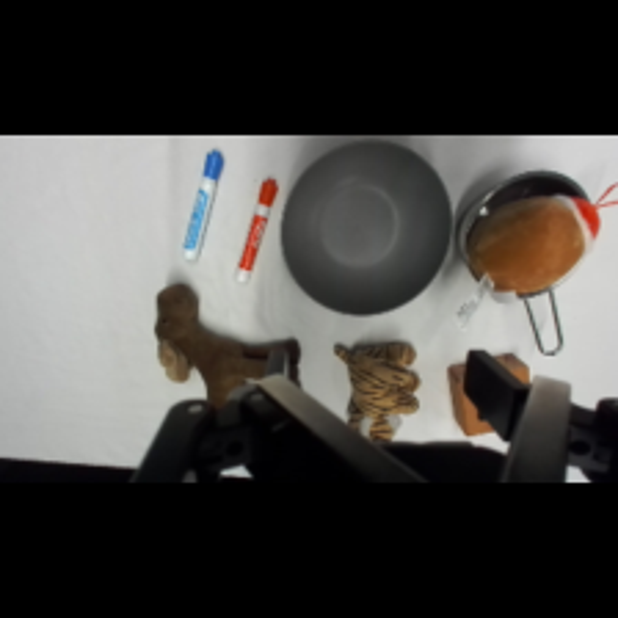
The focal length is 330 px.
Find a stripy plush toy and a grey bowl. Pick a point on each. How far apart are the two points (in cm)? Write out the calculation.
Stripy plush toy: at (376, 382), depth ≈ 39.7 cm
Grey bowl: at (368, 224), depth ≈ 39.5 cm
Gap in the image plane ≈ 18.7 cm
Depth gap = 39.7 − 39.5 = 0.2 cm
Distance = √(gap in the image plane² + depth gap²) = √(18.7² + 0.2²) = 18.7 cm
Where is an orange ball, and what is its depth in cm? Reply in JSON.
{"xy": [536, 244], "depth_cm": 30.7}
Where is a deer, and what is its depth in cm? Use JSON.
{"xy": [208, 351], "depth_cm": 40.4}
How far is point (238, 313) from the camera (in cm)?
43.4
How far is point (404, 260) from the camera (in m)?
0.394
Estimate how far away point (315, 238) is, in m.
0.396
